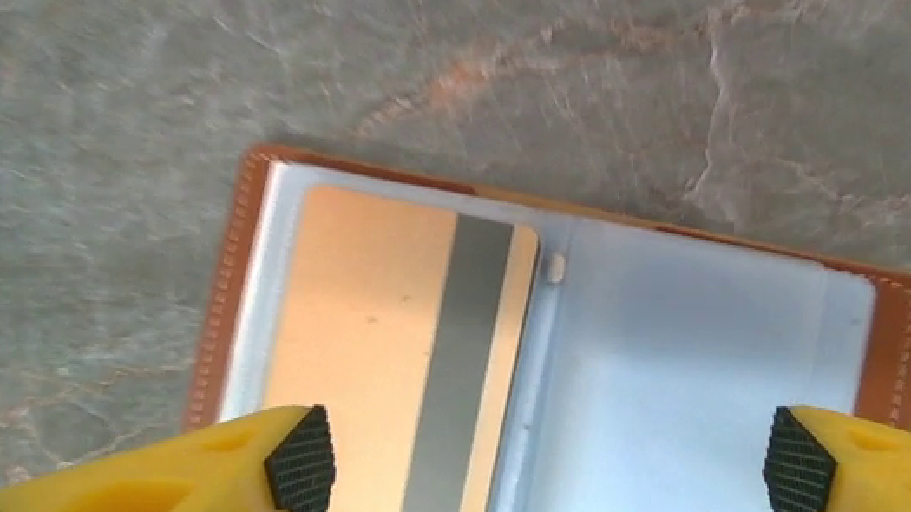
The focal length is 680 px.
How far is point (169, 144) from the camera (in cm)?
17.3
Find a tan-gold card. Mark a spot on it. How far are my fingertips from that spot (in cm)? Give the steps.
Where the fingertips would meet: at (549, 437), depth ≈ 9.3 cm
Tan-gold card: at (406, 295), depth ≈ 15.2 cm
Forward = object depth - fingertip depth = 15.2 - 9.3 = 5.9 cm
Right of the fingertips ≈ -3.2 cm
Down from the fingertips ≈ -1.0 cm
Straight-line distance = sqrt(forward^2 + right^2 + down^2) = sqrt(5.9^2 + (-3.2)^2 + (-1.0)^2) = 6.8 cm
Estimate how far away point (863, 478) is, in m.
0.072
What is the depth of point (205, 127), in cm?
17.2
